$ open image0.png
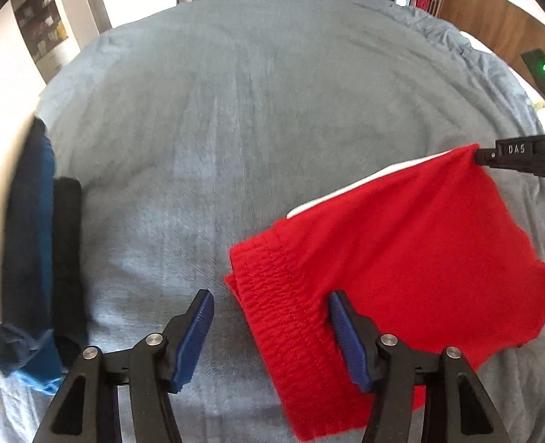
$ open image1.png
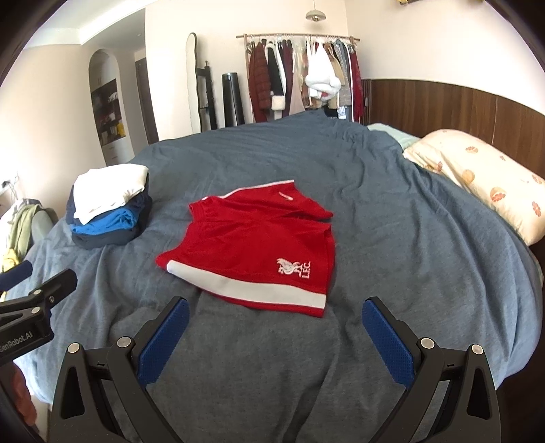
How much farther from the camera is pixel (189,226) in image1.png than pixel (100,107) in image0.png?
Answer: 0.171 meters
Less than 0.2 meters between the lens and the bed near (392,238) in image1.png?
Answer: no
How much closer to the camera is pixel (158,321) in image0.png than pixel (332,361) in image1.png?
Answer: 0.074 meters
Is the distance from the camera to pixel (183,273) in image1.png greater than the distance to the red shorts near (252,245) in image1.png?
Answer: no
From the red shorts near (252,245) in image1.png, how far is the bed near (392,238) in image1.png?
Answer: 0.267 meters
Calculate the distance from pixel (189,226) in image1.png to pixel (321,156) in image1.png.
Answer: 0.581 meters
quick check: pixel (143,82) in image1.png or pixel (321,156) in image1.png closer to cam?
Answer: pixel (321,156) in image1.png
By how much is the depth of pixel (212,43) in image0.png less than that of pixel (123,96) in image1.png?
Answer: 1.836 meters
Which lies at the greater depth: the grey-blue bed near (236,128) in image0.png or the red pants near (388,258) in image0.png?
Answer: the grey-blue bed
